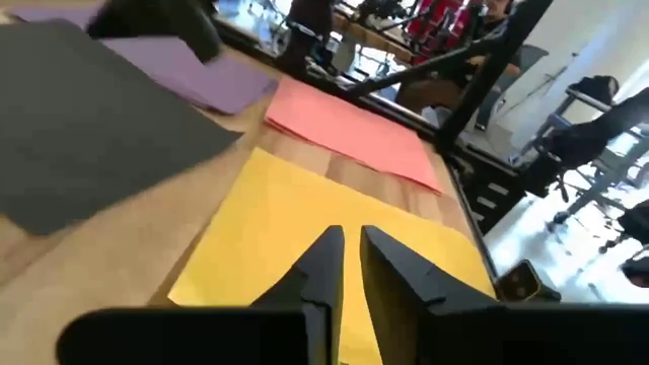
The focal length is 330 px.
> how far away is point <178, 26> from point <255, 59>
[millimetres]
Estimated: 482 mm.
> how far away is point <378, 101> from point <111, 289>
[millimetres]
Estimated: 640 mm.
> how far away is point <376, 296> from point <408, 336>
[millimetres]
Estimated: 22 mm.
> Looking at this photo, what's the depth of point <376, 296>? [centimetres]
About 8.7 cm.
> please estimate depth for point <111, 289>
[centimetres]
It's roughly 20.5 cm from the lens.
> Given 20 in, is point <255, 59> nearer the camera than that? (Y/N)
N
